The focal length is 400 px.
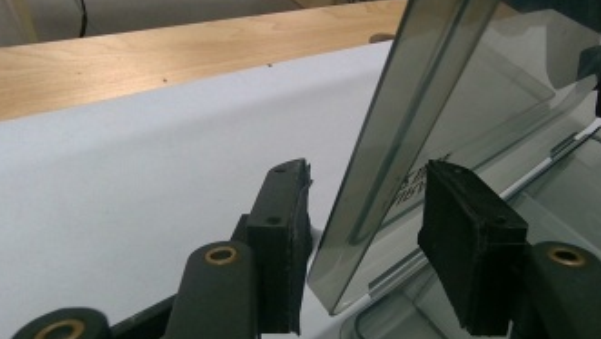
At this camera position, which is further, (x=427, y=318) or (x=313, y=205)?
(x=313, y=205)

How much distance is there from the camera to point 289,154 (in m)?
0.210

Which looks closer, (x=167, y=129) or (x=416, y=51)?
(x=416, y=51)

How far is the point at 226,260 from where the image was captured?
0.073 m

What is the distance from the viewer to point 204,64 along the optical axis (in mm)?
296

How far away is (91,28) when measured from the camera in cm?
141.9

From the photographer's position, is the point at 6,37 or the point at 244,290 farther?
the point at 6,37

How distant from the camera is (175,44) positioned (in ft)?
1.009

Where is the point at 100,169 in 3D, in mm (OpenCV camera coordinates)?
(-90, 0, 185)

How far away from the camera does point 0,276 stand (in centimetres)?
14.4

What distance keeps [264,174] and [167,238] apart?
0.182ft

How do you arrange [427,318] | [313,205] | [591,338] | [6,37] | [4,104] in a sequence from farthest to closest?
[6,37]
[4,104]
[313,205]
[427,318]
[591,338]

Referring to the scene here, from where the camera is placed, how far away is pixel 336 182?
20.2 centimetres

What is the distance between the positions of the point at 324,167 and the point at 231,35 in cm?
17.7

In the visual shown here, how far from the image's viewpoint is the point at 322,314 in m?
0.149

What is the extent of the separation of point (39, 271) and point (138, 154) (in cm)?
6.7

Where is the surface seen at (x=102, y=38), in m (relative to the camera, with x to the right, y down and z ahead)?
(-0.141, -0.093, 0.296)

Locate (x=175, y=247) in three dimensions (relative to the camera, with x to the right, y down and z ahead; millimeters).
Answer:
(-50, 32, 162)

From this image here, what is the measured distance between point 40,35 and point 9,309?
1460mm

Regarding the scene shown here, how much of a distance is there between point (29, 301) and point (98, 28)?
1.518m

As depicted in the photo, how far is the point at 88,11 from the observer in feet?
4.856

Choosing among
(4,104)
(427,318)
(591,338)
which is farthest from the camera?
(4,104)

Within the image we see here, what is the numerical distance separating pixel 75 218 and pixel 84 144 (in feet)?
0.146
